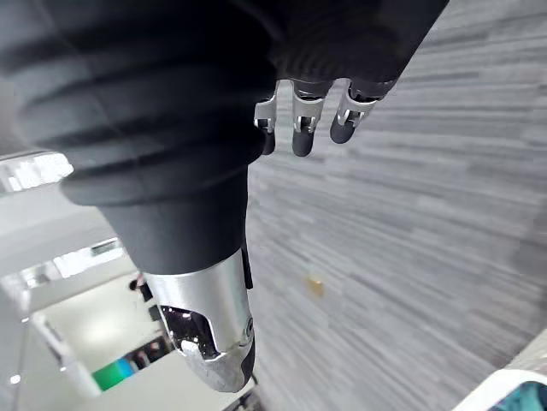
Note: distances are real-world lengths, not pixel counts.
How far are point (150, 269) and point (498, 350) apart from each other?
0.99 metres

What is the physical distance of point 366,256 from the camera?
3.190 feet

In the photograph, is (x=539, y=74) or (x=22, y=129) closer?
(x=22, y=129)

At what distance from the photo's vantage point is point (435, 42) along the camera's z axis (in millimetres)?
589

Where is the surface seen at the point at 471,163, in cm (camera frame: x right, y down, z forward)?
(49.2, -12.0, 61.4)

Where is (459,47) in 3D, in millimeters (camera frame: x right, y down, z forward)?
(424, -362, 558)

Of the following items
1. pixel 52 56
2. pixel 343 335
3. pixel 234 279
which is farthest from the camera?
pixel 343 335

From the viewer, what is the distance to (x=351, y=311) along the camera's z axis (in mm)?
1144

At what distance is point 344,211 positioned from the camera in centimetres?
98.6

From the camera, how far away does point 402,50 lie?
7.8cm

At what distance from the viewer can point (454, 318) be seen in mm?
773

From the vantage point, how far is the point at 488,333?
706 mm

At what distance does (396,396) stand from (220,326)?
1390mm

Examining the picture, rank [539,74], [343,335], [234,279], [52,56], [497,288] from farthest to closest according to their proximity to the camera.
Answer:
[343,335] → [497,288] → [539,74] → [234,279] → [52,56]

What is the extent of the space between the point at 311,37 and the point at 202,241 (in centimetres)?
5.6

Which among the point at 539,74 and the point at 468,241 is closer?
the point at 539,74

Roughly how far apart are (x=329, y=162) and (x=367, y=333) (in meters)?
0.75

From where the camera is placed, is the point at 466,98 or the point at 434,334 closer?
the point at 466,98

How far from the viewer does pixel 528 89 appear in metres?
0.49

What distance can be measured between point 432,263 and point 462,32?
0.59 meters

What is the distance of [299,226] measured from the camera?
1.24 m

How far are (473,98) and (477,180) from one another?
0.19m

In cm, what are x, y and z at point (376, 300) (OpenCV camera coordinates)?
(43.3, 34.3, 100.6)
